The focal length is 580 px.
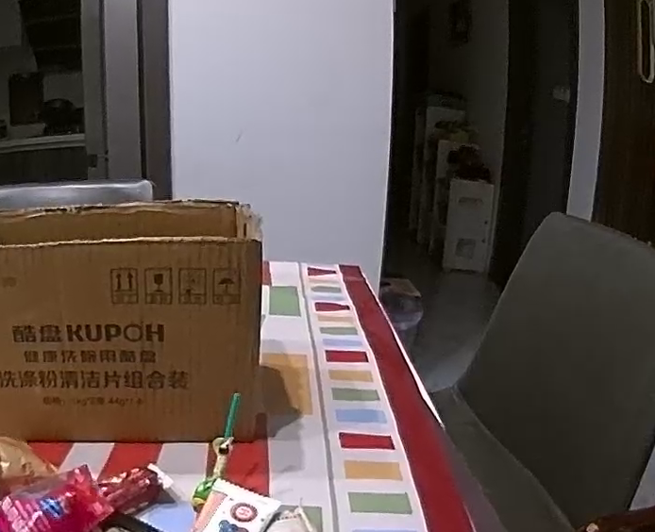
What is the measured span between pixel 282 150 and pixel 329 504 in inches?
52.13

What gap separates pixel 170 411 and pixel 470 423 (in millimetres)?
679

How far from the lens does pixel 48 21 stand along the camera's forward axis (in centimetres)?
330.8

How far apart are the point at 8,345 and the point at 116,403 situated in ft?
0.278

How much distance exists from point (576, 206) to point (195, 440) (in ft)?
8.641

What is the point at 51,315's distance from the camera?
0.343m

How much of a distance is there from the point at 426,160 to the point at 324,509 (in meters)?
4.000

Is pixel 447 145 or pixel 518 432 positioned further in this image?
pixel 447 145

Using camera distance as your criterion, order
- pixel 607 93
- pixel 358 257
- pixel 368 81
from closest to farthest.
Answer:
pixel 368 81
pixel 358 257
pixel 607 93

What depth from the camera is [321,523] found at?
325 millimetres

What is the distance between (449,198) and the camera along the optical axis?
12.138ft

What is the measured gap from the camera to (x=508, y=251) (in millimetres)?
3613

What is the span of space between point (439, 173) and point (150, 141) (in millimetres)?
2726

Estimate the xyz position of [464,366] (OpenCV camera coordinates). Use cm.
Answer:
(58.5, 39.4, 238.7)

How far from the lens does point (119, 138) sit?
5.574 feet

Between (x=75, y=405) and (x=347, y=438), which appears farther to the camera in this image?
(x=347, y=438)

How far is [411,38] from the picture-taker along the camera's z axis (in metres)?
4.396

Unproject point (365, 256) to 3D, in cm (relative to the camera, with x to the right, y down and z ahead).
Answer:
(11.0, -3.0, 168.1)

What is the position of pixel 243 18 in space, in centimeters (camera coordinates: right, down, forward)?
(-18.4, -67.7, 146.9)

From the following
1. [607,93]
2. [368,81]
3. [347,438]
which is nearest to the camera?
[347,438]

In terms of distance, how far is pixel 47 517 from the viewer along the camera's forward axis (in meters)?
0.265

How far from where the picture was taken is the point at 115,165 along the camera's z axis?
1743 millimetres
